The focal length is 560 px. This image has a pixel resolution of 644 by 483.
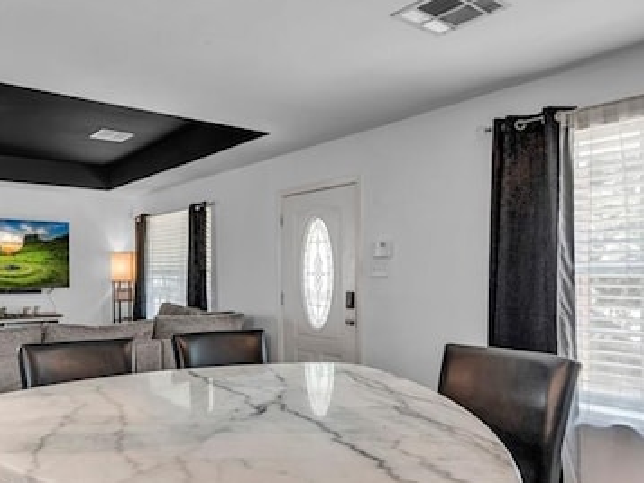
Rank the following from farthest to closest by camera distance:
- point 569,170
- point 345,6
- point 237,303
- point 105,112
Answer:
1. point 237,303
2. point 105,112
3. point 569,170
4. point 345,6

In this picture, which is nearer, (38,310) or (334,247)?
(334,247)

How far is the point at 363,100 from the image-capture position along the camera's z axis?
143 inches

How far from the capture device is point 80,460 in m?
0.86

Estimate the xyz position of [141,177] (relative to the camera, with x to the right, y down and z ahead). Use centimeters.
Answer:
(-198, -70, 591)

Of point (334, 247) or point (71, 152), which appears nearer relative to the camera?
point (334, 247)

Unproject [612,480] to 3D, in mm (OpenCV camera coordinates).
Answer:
(1438, 1222, 3022)

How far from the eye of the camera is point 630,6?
2587 millimetres

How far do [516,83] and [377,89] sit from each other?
768mm

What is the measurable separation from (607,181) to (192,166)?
11.6 ft

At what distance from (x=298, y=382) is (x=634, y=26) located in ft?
7.42

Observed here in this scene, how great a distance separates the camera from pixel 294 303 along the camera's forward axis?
4823 millimetres

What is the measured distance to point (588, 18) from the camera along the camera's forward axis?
106 inches

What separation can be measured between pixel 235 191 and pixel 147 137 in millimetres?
1005

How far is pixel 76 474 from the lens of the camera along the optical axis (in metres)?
0.80

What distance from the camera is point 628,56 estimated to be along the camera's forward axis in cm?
310

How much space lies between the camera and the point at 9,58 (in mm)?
2661

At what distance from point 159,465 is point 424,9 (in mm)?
2192

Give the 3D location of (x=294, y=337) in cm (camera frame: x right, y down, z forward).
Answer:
(-26, 84, 481)

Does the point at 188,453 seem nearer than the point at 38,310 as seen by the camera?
Yes

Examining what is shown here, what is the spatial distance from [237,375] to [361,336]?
2.58 meters

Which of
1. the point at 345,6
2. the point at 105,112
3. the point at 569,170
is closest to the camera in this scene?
the point at 345,6

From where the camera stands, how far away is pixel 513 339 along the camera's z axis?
128 inches
